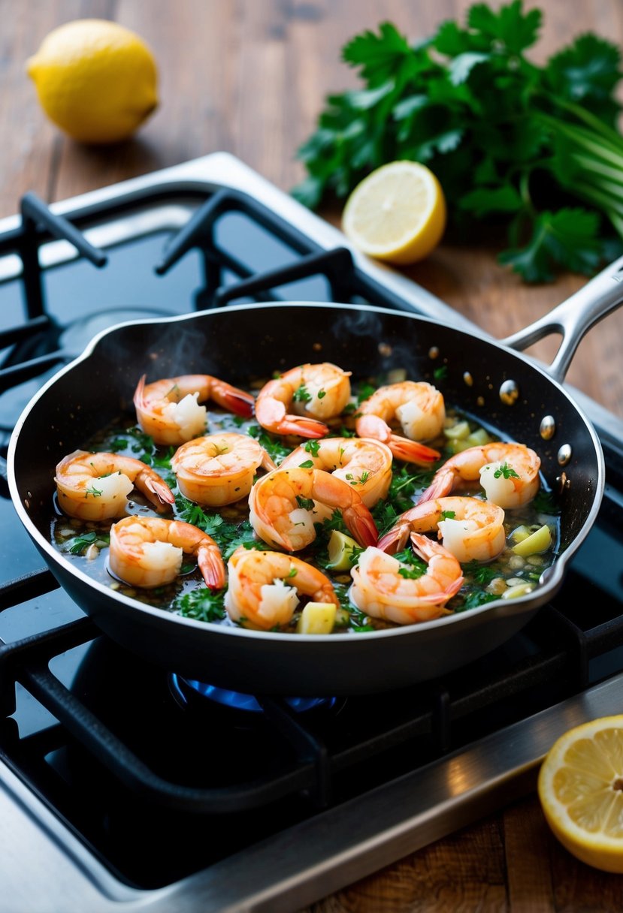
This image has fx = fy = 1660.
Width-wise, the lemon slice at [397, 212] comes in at 6 centimetres.
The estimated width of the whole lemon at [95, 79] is 7 centimetres.
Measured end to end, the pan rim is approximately 23 centimetres.
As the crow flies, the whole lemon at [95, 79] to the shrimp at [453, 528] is 46 centimetres.
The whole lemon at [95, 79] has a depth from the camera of 103 centimetres.
